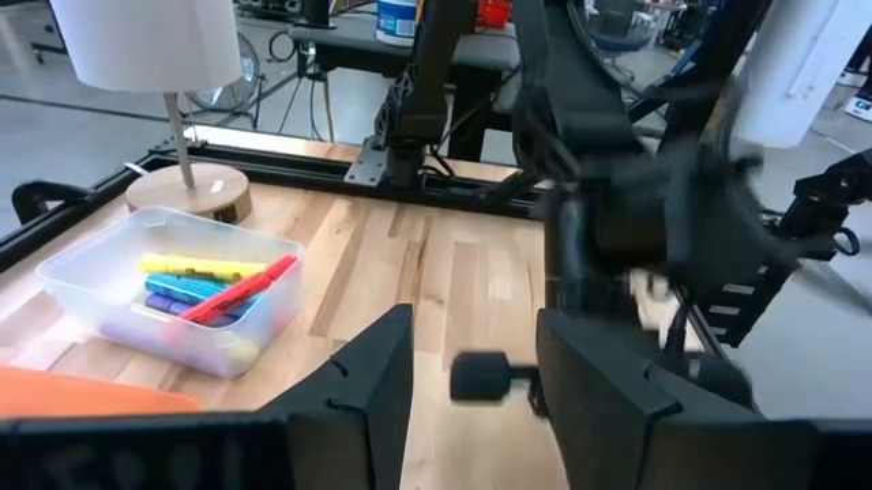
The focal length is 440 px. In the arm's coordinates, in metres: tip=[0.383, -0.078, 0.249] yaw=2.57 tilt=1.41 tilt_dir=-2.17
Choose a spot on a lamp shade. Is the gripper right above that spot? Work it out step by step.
Lamp shade: at (146, 45)
Spot straight below the gripper: below the image
Offset right in the image: about -0.280 m
Offset up in the image: about 0.350 m
Image right, in the arm's axes = (cos(yaw), sin(yaw)) = (cos(2.57), sin(2.57)) = (-0.841, 0.541)
Image up, in the arm's axes = (-sin(yaw), cos(yaw)) = (-0.541, -0.841)
Move = offset right * image right + offset up * image up = -0.280 * (-0.841, 0.541) + 0.350 * (-0.541, -0.841) = (0.046, -0.446) m
New position = tip + move = (0.383, -0.078) + (0.046, -0.446) = (0.429, -0.524) m
Distance to move = sqrt(0.046^2 + (-0.446)^2) = 0.448 m
Lined up (within 0.02 m)? 0.448 >= 0.02, so no
